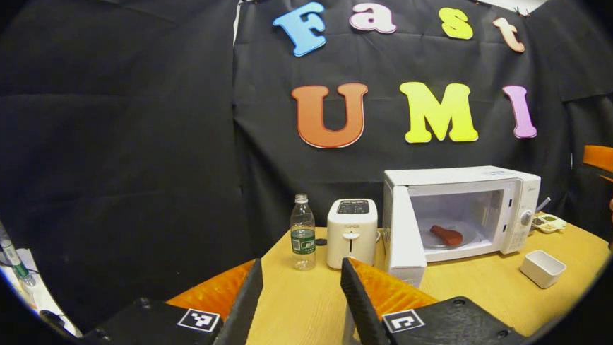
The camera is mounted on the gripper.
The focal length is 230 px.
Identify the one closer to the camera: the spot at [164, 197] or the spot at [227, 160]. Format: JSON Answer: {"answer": "spot at [164, 197]"}
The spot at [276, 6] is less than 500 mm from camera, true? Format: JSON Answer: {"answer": false}
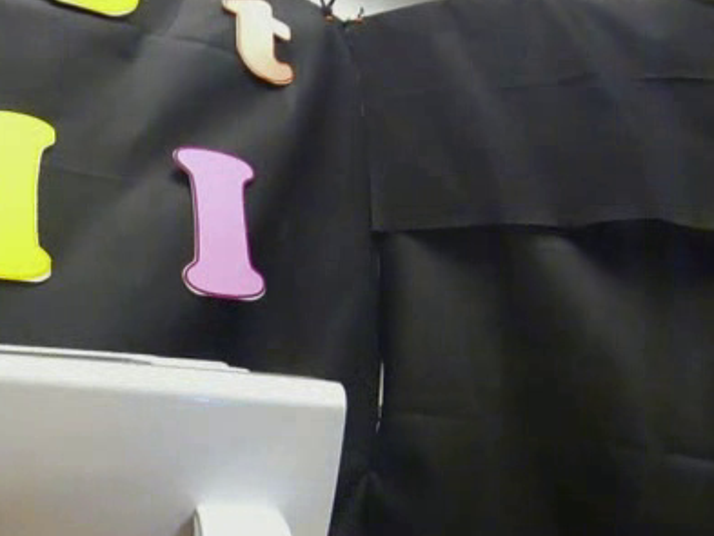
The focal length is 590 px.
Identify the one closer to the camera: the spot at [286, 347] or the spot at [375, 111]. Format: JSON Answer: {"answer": "spot at [286, 347]"}
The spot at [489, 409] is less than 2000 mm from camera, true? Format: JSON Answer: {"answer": true}
